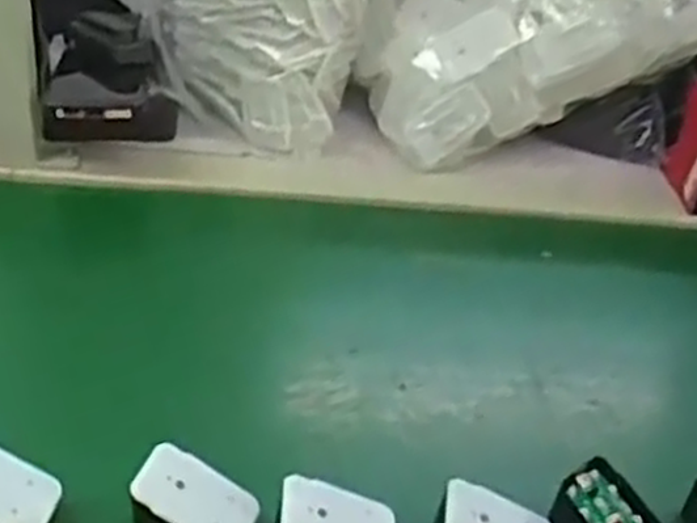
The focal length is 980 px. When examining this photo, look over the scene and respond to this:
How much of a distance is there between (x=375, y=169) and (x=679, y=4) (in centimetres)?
27.3

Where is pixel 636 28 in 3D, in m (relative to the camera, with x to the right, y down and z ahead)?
(0.226, -0.183, 0.834)

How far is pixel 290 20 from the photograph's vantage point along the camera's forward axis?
2.595 ft

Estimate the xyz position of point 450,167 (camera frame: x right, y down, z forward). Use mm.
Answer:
(83, -77, 847)

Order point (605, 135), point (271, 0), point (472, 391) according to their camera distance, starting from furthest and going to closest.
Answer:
point (605, 135) > point (271, 0) > point (472, 391)

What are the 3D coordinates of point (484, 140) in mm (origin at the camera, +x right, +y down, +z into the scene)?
(113, -101, 869)

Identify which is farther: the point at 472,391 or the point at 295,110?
the point at 295,110

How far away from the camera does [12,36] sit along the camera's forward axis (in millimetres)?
719

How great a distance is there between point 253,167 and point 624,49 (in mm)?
315

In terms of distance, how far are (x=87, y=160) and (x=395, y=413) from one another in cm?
33.4

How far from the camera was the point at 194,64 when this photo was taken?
33.34 inches

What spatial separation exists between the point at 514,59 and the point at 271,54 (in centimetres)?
19.3

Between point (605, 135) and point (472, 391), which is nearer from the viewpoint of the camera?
point (472, 391)

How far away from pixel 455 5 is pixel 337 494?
46.2 cm

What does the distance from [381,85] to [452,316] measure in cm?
21.0

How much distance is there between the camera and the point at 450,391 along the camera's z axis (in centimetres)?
67.5

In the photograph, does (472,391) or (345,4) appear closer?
(472,391)

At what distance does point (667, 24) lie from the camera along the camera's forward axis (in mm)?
829

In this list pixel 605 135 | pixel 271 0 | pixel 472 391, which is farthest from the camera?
pixel 605 135

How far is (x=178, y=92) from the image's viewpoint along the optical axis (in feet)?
2.76

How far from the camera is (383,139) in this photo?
34.89 inches

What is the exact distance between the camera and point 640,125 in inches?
35.09

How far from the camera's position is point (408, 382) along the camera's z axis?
68.0cm
